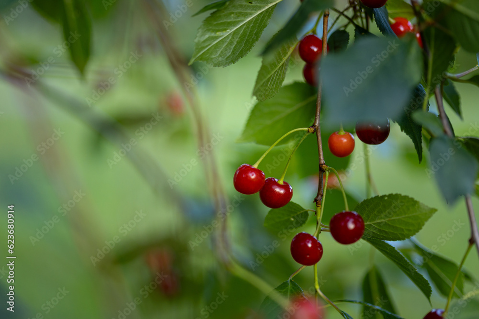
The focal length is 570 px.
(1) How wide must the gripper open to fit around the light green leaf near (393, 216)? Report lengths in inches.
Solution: ~1.0 inches
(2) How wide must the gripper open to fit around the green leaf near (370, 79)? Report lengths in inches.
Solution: ~1.7 inches
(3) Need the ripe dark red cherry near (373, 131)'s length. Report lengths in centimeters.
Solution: ~1.9 centimeters
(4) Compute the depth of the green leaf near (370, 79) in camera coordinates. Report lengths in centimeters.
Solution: ~23.9 centimeters
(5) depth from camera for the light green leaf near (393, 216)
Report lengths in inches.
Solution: ~12.5 inches
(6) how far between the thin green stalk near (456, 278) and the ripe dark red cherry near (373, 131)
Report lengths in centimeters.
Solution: ~8.7 centimeters
